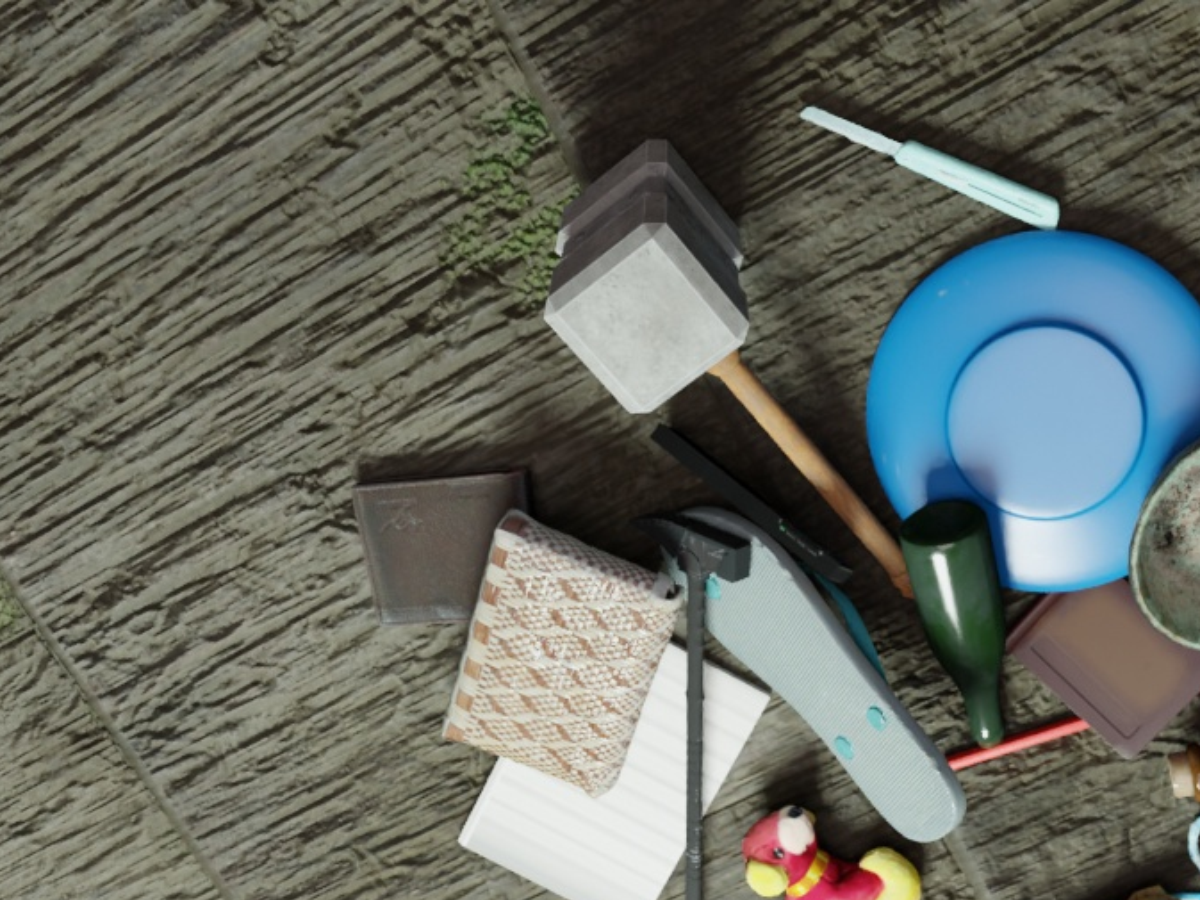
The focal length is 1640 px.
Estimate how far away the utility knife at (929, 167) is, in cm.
96.8
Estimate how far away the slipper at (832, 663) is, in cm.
102.9
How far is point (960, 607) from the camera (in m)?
1.012
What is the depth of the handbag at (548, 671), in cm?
105.8
